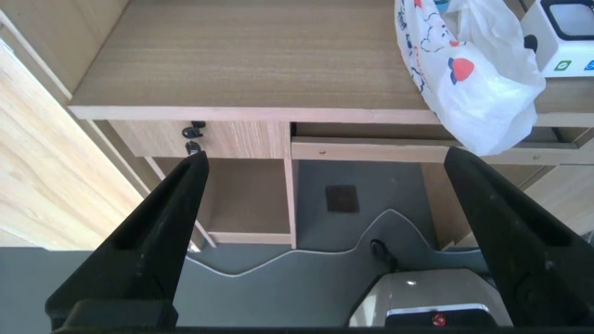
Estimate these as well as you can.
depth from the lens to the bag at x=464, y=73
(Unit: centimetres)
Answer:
Around 34.4 cm.
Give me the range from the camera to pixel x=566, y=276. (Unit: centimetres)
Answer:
7.2 cm or so.
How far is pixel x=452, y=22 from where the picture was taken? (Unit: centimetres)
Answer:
It's about 54.2 cm away.
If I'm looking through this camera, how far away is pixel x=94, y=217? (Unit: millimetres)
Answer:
Maybe 774 mm.
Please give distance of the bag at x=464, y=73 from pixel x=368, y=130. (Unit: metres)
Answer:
Roughly 0.198 m.
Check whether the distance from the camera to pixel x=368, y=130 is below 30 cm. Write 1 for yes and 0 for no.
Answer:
0
